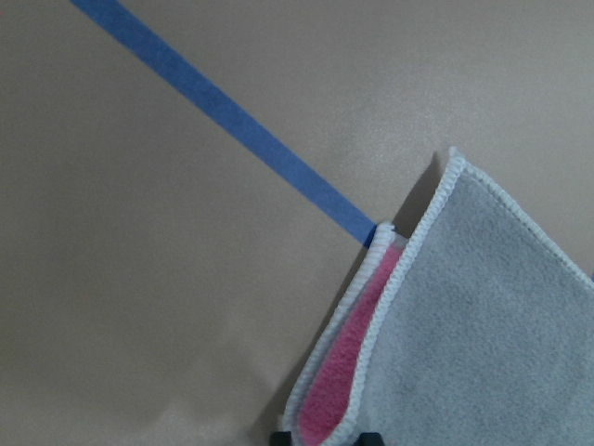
Estimate depth: the spot at (x=535, y=67). (in cm) Reply in plain English.
About 20.5cm from the camera.
Estimate the distance between the camera and the spot at (x=469, y=185). (in cm) Reply in plain English.
The depth is 18.4cm.
When you look at this photo, can you tell me which of the two, the spot at (x=209, y=338) or the spot at (x=481, y=342), is positioned farther away from the camera that took it? Reply in plain English.
The spot at (x=481, y=342), by depth.
Find the depth of the spot at (x=540, y=155). (in cm) Reply in plain English.
20.8cm, roughly.
Give me the range from the camera to the spot at (x=520, y=43). (in cm) Reply in plain English.
About 20.1cm.
How far does the camera sit from the spot at (x=283, y=24) (cm)? Reply in plain English.
Roughly 16.0cm from the viewpoint.
how far is it the spot at (x=481, y=342) to the spot at (x=520, y=43)
(in cm) Reply in plain English.
Looks like 14.0cm.
